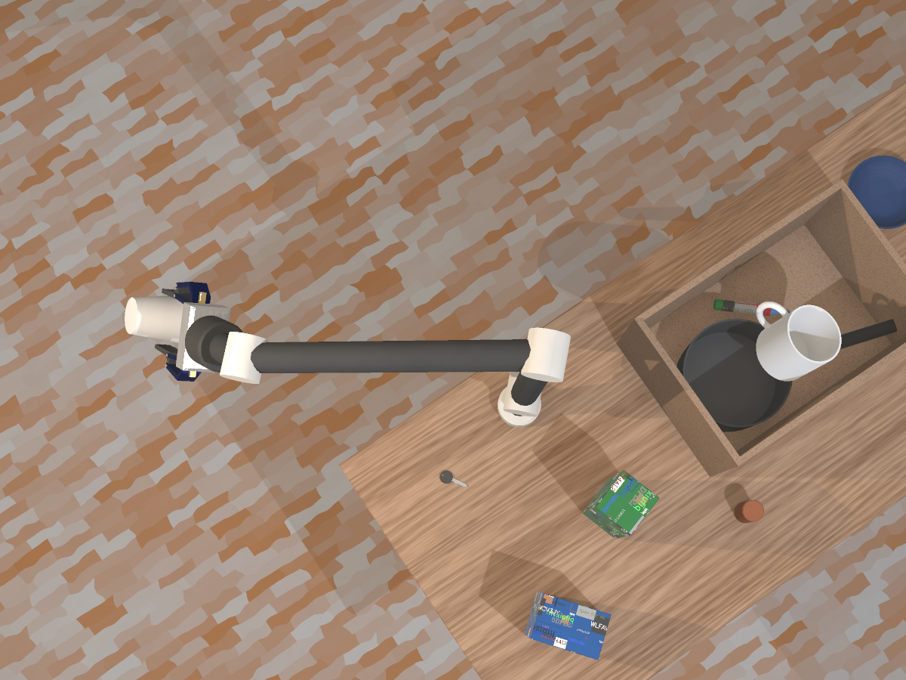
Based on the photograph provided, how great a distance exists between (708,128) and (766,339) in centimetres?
125.4

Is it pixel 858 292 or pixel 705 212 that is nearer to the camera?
pixel 858 292

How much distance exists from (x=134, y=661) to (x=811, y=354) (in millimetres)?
1679

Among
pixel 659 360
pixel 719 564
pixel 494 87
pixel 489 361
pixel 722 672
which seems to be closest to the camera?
pixel 489 361

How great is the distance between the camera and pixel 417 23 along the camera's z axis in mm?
3277

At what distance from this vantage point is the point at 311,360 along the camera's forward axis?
175.3cm

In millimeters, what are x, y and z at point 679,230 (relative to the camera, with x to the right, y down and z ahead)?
(521, -251, 3195)

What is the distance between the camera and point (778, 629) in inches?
119.90

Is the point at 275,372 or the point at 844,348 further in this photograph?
the point at 844,348

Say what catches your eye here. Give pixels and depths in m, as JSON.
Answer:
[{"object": "box", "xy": [620, 505], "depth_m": 2.010}, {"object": "bowl", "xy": [881, 190], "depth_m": 2.292}]

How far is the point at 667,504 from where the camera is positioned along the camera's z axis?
220.8 centimetres

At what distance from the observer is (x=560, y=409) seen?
2233mm

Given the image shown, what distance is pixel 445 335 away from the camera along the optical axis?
10.342ft

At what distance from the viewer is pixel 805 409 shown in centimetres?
204.1

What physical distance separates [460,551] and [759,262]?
2.222 ft

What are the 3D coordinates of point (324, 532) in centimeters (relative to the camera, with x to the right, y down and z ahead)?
(-28.5, 42.6, 307.7)

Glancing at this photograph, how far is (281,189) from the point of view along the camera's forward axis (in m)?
3.21

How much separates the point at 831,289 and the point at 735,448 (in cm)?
30.8
